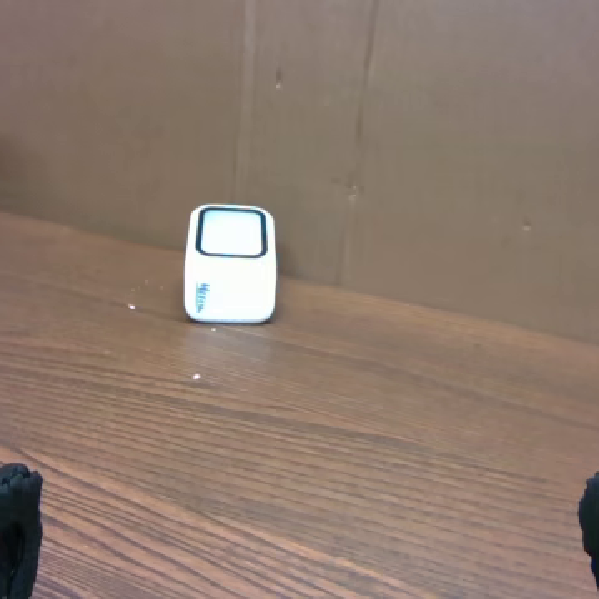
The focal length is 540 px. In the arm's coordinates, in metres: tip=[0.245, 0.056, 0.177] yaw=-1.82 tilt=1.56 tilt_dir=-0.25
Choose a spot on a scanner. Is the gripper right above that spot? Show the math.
Scanner: pixel (232, 263)
Going straight down, the gripper lands: below the picture
Gap right in the picture ≈ -0.078 m
Gap up in the picture ≈ 0.421 m
Picture right, in the arm's axes = (cos(yaw), sin(yaw)) = (cos(-1.82), sin(-1.82)) = (-0.247, -0.969)
Picture up, in the arm's axes = (-sin(yaw), cos(yaw)) = (0.969, -0.247)
Move = gap right * picture right + gap up * picture up = -0.078 * (-0.247, -0.969) + 0.421 * (0.969, -0.247) = (0.427, -0.028) m
New position = tip + move = (0.245, 0.056) + (0.427, -0.028) = (0.672, 0.028) m
Length of the move = sqrt(0.427^2 + (-0.028)^2) = 0.428 m
Lined up (within 0.02 m)? 0.428 >= 0.02, so no
